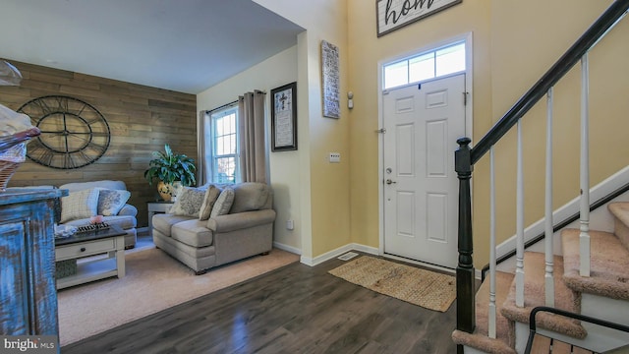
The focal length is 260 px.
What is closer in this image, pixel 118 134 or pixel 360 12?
pixel 360 12

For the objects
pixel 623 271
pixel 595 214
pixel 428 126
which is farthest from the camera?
pixel 428 126

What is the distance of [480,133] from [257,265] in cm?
265

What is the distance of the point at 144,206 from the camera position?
4750 millimetres

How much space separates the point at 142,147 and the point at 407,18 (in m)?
4.62

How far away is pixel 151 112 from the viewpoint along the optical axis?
4785 mm

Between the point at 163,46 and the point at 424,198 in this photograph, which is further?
the point at 163,46

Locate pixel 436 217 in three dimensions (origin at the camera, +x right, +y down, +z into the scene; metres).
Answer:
(1.26, 0.42, 2.71)

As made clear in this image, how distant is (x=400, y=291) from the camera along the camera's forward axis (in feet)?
7.43

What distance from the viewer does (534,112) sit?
2.02 meters

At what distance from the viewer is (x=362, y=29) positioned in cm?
326

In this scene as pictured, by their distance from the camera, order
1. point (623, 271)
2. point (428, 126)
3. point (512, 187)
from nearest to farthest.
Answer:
point (623, 271), point (512, 187), point (428, 126)

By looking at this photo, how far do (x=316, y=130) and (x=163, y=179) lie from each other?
304 cm

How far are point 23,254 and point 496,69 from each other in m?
3.00

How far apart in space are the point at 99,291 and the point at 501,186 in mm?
3658

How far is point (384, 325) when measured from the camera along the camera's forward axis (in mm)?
1814

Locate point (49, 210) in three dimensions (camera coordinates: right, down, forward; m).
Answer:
(-0.87, 0.11, 0.87)

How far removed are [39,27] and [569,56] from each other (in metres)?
4.48

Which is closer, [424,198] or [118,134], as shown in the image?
[424,198]

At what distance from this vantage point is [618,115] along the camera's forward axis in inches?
68.8

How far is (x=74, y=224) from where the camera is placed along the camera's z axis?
327cm

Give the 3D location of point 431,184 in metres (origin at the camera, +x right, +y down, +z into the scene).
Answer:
(1.22, 0.08, 2.74)

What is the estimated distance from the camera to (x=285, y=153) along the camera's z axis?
3.50 metres
